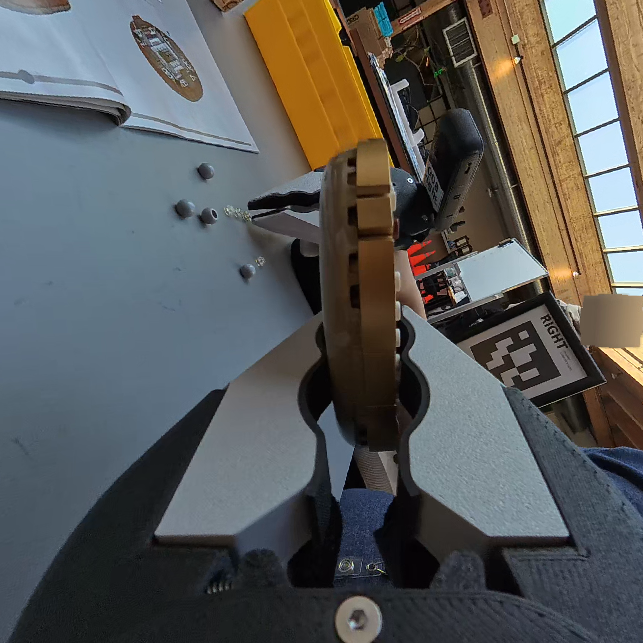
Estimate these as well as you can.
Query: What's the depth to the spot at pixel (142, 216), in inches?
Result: Roughly 8.5 in.
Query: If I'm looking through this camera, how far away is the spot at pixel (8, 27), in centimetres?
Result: The camera is 17.3 cm from the spot at pixel (8, 27).
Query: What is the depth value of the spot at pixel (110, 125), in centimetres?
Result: The spot at pixel (110, 125) sits about 22.4 cm away.
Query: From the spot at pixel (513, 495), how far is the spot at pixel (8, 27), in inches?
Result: Close to 9.2 in.
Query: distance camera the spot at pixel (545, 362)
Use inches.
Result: About 31.8 in.
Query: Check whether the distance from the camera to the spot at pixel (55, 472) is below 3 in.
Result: no
